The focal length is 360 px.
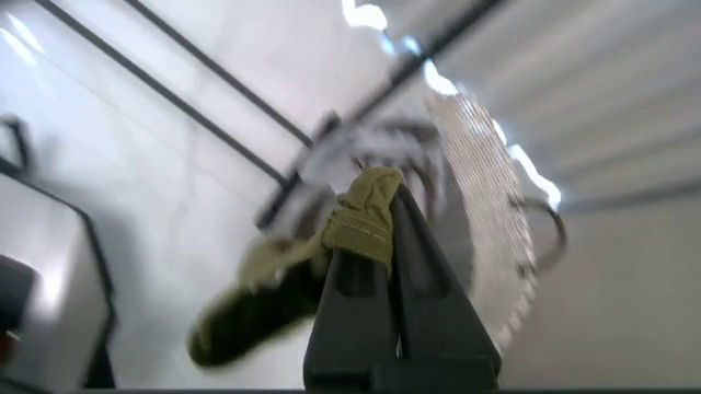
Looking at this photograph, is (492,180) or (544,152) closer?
(492,180)

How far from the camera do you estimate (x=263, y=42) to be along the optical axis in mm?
1019

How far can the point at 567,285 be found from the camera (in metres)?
1.125

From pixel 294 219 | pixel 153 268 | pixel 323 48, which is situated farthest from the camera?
pixel 323 48

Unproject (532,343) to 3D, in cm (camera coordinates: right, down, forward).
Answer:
(57.8, 45.7, 109.3)

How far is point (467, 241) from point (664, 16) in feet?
2.531

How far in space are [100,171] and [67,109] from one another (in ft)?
0.481

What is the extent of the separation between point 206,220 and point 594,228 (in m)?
1.216

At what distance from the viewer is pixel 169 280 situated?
2.488 ft

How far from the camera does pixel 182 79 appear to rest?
2.879 feet

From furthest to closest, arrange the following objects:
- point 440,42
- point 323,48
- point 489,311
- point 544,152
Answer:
point 544,152 → point 323,48 → point 489,311 → point 440,42

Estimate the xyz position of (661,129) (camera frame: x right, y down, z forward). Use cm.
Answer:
(97.9, -21.1, 108.8)

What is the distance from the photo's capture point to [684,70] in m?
0.941

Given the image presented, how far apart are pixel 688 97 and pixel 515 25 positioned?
52.5 cm

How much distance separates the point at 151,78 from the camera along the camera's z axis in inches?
33.12

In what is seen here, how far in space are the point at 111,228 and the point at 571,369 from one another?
3.999ft

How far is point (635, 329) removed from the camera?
0.922 m

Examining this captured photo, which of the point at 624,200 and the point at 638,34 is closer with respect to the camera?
the point at 638,34

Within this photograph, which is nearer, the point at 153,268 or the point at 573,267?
the point at 153,268

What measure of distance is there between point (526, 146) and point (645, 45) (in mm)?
499

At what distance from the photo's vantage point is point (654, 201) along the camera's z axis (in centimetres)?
110.1

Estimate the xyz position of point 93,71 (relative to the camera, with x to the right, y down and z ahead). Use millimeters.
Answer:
(-568, -281, 781)

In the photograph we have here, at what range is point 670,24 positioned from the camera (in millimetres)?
888
